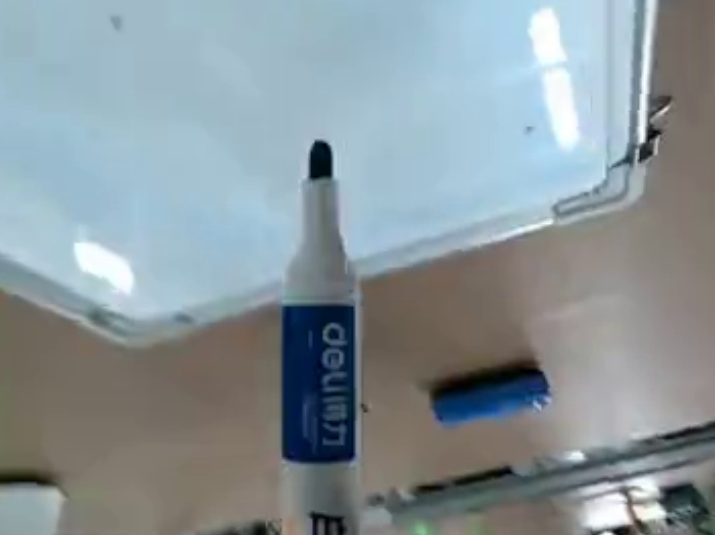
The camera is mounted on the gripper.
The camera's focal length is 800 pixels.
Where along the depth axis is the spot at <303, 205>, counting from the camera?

around 149 mm

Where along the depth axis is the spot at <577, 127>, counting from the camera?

around 343 mm

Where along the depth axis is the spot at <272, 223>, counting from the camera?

around 375 mm

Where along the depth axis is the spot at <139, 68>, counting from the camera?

around 265 mm

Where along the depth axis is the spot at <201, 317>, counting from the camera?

around 461 mm

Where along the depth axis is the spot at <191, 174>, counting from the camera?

around 326 mm

